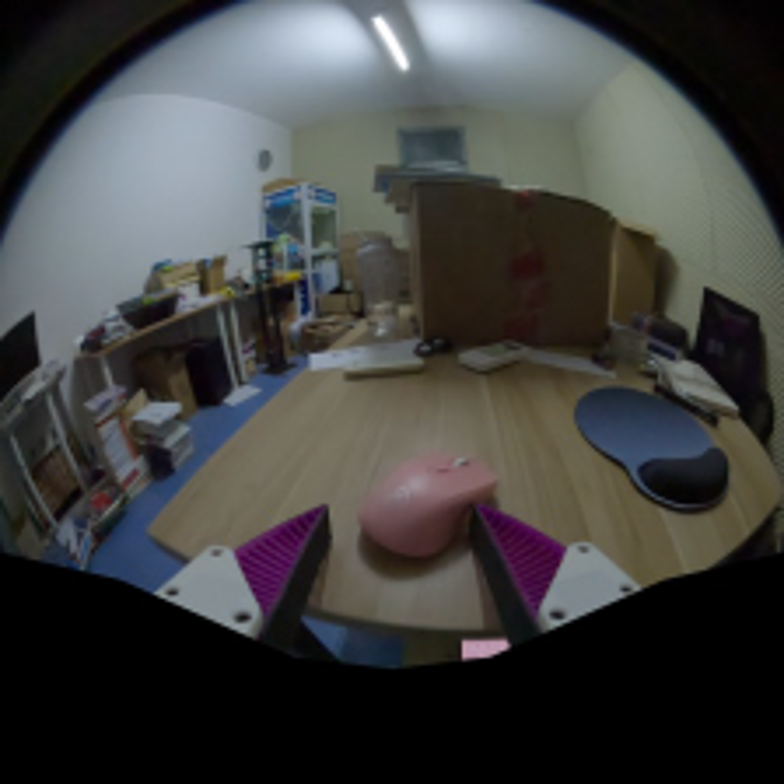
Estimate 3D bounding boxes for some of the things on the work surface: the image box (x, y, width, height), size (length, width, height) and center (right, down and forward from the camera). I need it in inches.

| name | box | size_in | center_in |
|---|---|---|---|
| pink computer mouse | [357, 452, 140, 104] | [3.5, 2.1, 1.6] | [1.0, 3.0, 7.6] |

